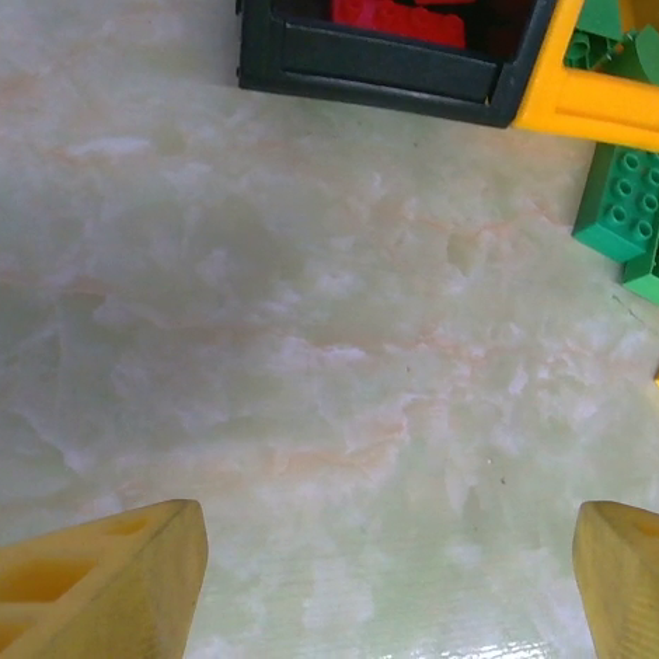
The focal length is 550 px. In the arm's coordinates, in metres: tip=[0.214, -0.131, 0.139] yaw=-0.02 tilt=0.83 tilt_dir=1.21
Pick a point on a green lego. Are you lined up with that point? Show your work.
Green lego: at (649, 59)
Spot straight below the gripper: (276, 479)
Offset right in the picture ≈ 0.169 m
Offset up in the picture ≈ 0.206 m
Picture right, in the arm's axes = (cos(yaw), sin(yaw)) = (cos(-0.02), sin(-0.02)) = (1.000, -0.020)
Picture up, in the arm's axes = (-sin(yaw), cos(yaw)) = (0.020, 1.000)
Move = offset right × picture right + offset up × picture up = 0.169 × (1.000, -0.020) + 0.206 × (0.020, 1.000) = (0.173, 0.203) m
New position = tip + move = (0.214, -0.131) + (0.173, 0.203) = (0.387, 0.072) m
Length of the move = √(0.173² + 0.203²) = 0.267 m
Lined up (within 0.02 m)? 0.267 ≥ 0.02, so no
